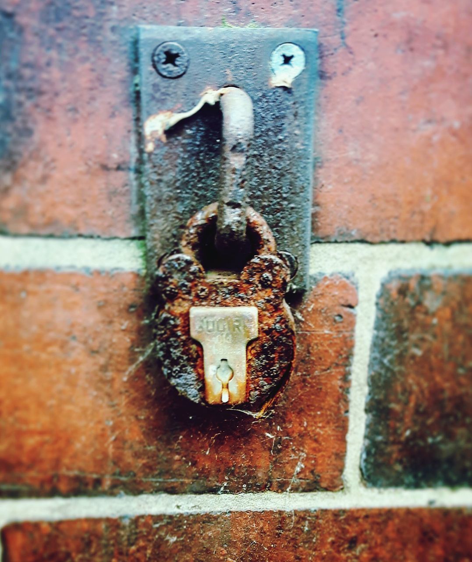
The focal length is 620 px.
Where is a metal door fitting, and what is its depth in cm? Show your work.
Location: (200, 136)
Opposite edges: (216, 28), (290, 289)
Size in the image = √((290 − 216)² + (289 − 28)²) = 271 px
Real size ≈ 8.1 cm
Depth = focal length × real size ÷ size in the image = 620 × 8.1 ÷ 271 = 18.5 cm
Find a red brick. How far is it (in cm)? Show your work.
Location: (421, 383)
Opposite edges: (414, 485), (427, 275)
Size in the image = √((427 − 414)² + (485 − 275)²) = 210 px
Real size ≈ 7.0 cm
Depth = focal length × real size ÷ size in the image = 620 × 7.0 ÷ 210 = 20.7 cm
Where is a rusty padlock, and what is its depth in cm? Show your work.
Location: (225, 319)
Opposite edges: (215, 203), (232, 405)
Size in the image = √((232 − 215)² + (405 − 203)²) = 203 px
Real size ≈ 5.8 cm
Depth = focal length × real size ÷ size in the image = 620 × 5.8 ÷ 203 = 17.7 cm
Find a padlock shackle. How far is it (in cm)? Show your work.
Location: (210, 220)
Opposite edges: (184, 230), (272, 234)
Size in the image = √((272 − 184)² + (234 − 230)²) = 88 px
Real size ≈ 2.5 cm
Depth = focal length × real size ÷ size in the image = 620 × 2.5 ÷ 88 = 17.6 cm
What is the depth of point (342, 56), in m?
0.190
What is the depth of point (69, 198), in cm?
18.7
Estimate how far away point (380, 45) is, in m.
0.191
